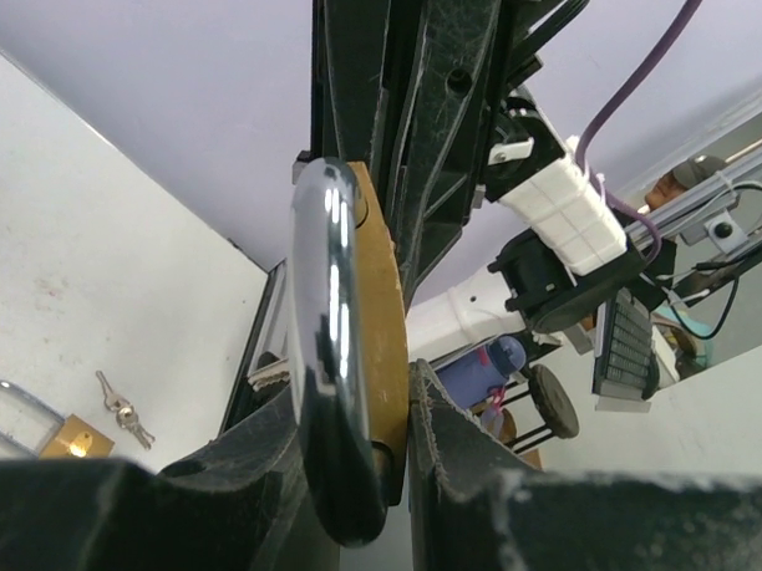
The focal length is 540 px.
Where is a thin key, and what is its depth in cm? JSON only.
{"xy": [127, 417], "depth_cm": 51.6}
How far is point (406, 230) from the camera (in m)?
0.160
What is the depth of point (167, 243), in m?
0.688
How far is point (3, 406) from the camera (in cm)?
43.3
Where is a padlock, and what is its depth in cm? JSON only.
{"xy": [76, 442], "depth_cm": 45.2}
